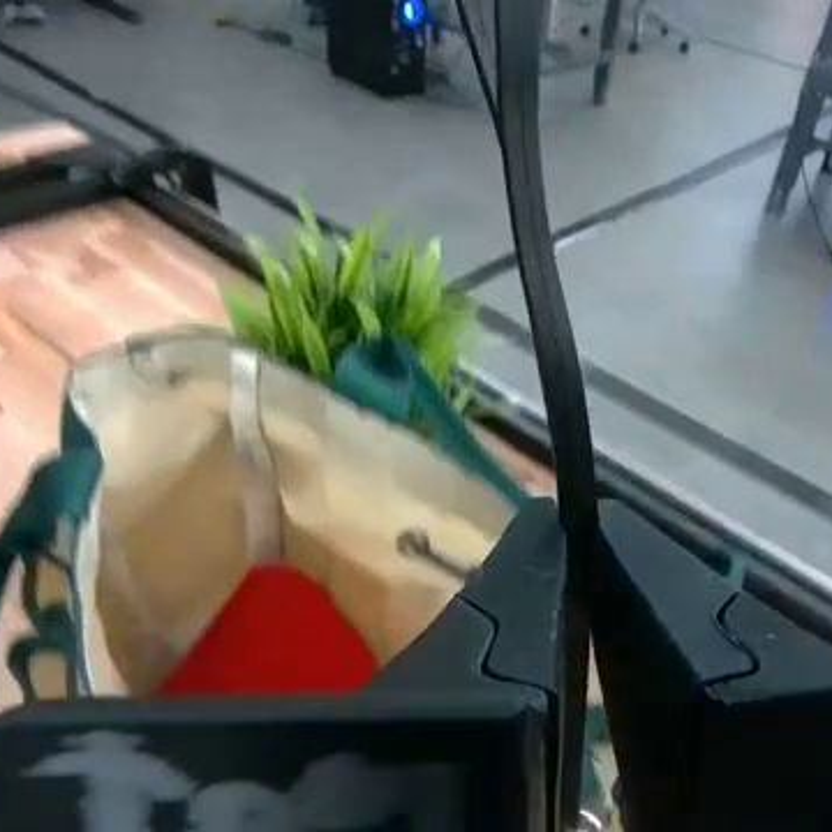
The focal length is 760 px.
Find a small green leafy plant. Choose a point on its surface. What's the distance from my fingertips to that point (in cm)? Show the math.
Where the fingertips would meet: pixel (588, 539), depth ≈ 10.9 cm
Small green leafy plant: pixel (347, 296), depth ≈ 28.6 cm
Forward = object depth - fingertip depth = 28.6 - 10.9 = 17.7 cm
Right of the fingertips ≈ -7.4 cm
Down from the fingertips ≈ -6.2 cm
Straight-line distance = √(forward² + right² + down²) = √(17.7² + (-7.4)² + (-6.2)²) = 20.2 cm
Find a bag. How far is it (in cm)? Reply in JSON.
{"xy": [225, 472], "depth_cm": 27.9}
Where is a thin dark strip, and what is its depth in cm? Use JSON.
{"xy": [604, 382], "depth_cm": 191.2}
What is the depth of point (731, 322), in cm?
220.6
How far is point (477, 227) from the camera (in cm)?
244.2
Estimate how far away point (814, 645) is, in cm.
6.6
